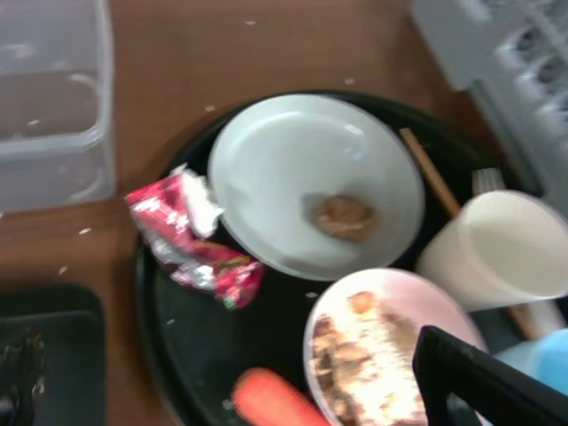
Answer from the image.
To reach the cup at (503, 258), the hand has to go right.
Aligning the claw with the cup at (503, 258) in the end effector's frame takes 20.0 cm right and 8.2 cm down.
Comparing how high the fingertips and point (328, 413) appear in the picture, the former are higher.
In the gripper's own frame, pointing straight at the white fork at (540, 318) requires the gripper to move down.
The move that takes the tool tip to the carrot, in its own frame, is 2.5 cm right, 13.9 cm down and 9.0 cm forward.
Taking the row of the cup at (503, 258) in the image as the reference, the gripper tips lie below it.
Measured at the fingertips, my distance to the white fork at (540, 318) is 33.1 cm.
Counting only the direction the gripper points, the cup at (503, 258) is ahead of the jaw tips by 16.7 cm.
